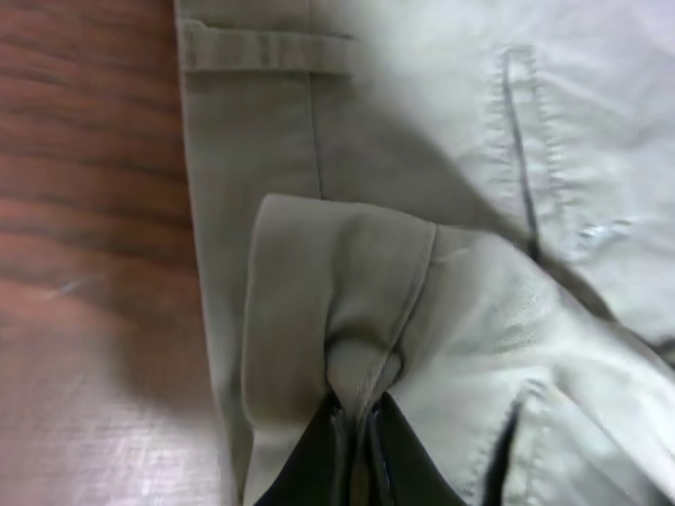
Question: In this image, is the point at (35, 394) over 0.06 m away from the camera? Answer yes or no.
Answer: yes

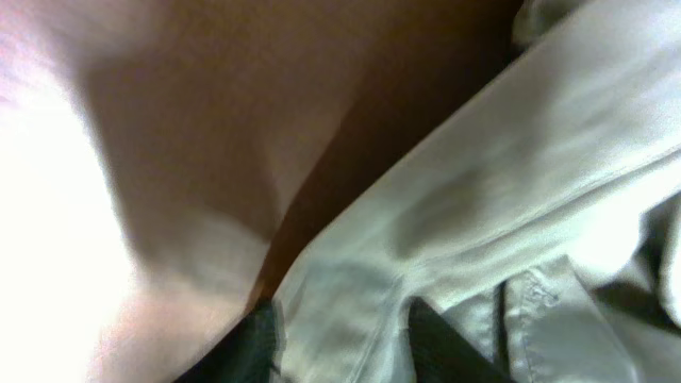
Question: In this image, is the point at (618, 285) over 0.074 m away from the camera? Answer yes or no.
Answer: yes

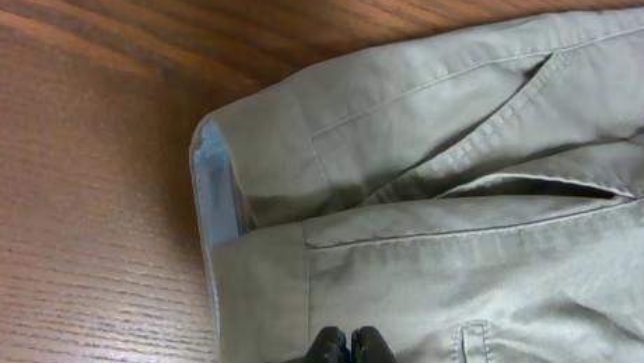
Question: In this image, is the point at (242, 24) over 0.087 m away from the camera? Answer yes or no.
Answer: yes

